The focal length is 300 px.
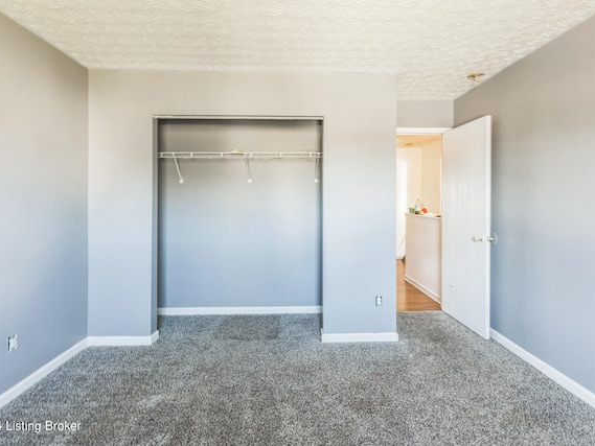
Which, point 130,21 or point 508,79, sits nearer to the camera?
point 130,21

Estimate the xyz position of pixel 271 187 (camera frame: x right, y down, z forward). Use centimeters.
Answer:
(-31, -42, 353)

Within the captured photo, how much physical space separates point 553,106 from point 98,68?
3777 mm

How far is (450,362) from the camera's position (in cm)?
247

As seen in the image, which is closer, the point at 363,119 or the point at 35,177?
the point at 35,177

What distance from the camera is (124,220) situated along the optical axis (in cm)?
276

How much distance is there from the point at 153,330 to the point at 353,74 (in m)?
3.07

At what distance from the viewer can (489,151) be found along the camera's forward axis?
2.81 m

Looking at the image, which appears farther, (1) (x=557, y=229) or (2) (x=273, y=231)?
(2) (x=273, y=231)

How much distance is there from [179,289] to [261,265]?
3.25ft

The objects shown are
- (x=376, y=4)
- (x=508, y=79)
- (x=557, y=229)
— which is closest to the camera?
(x=376, y=4)

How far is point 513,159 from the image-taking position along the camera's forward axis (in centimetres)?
268

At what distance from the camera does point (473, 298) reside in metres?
3.04

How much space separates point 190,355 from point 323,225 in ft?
5.37

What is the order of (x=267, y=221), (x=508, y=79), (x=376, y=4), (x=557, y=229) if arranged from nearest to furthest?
(x=376, y=4), (x=557, y=229), (x=508, y=79), (x=267, y=221)

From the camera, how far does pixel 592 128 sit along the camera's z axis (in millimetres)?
1975

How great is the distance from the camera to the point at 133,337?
9.15 ft

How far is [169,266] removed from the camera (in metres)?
3.48

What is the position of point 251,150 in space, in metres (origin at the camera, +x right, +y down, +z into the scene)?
(-0.53, -0.83, 3.46)

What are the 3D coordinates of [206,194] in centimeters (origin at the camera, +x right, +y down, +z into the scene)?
(-105, -32, 347)

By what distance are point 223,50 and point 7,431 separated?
9.41 feet

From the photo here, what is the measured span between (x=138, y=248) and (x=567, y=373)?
3558mm

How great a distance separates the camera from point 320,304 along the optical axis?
11.8ft
